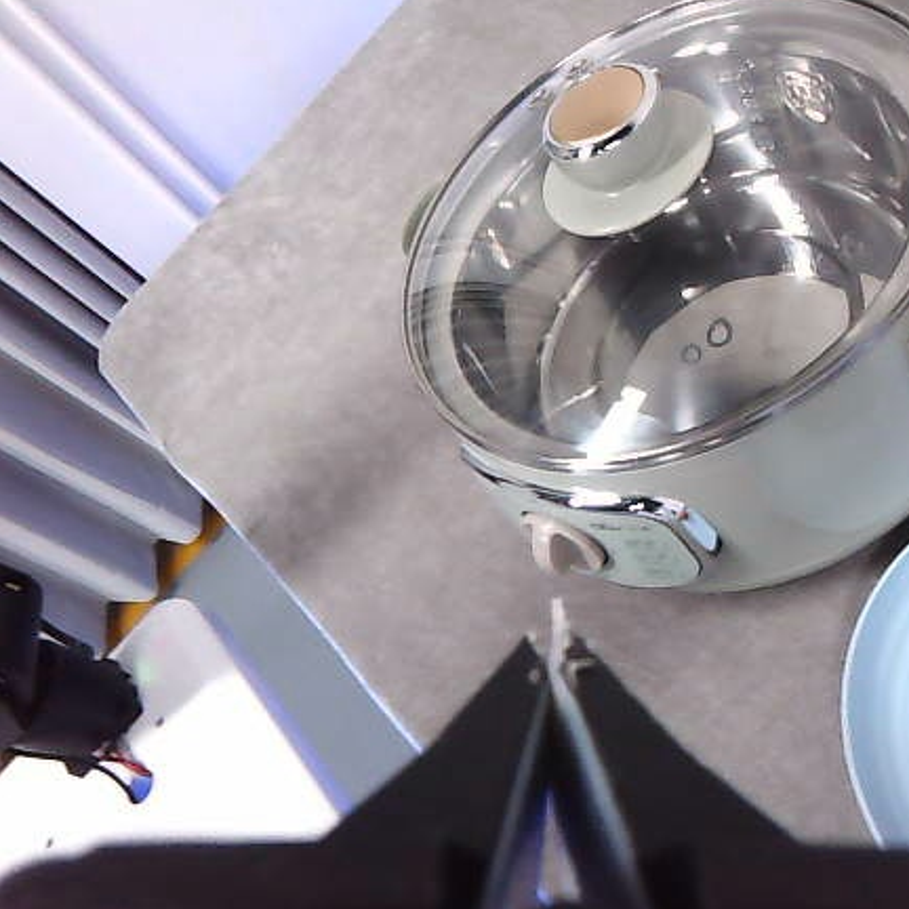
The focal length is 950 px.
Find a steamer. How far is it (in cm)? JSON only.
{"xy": [853, 457], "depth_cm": 35.0}
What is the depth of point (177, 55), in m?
1.22
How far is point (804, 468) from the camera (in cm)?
34.5
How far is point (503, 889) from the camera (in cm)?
8.4
